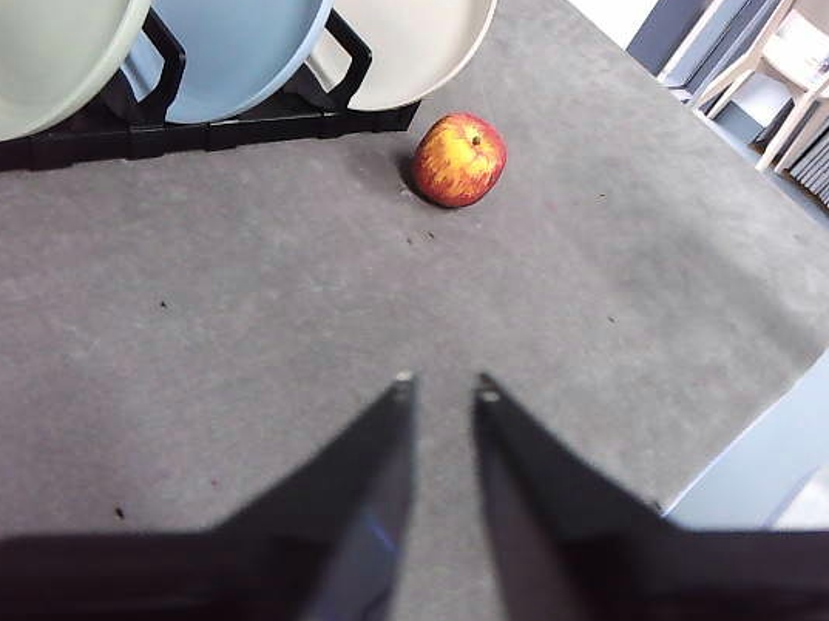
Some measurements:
Query: Exercise: find the lateral displacement from the fingertips to the apple located at <459, 159>. Report lengths in m.
Result: right: 0.011 metres
Query: Moving forward 0.7 metres along where it's aimed, does the hand stay short of the apple located at <459, 159>?
Result: no
